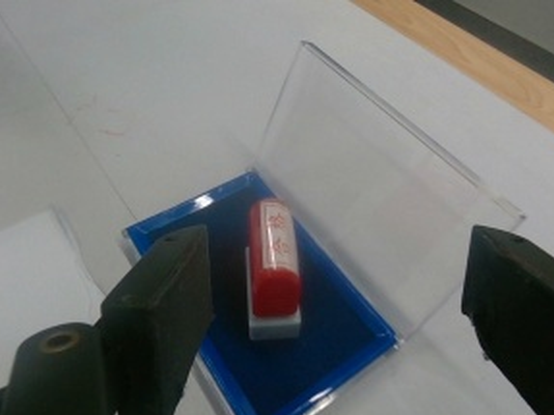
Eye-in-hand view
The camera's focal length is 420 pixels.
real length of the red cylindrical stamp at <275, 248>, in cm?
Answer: 5 cm
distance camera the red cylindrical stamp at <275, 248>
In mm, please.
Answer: 166 mm
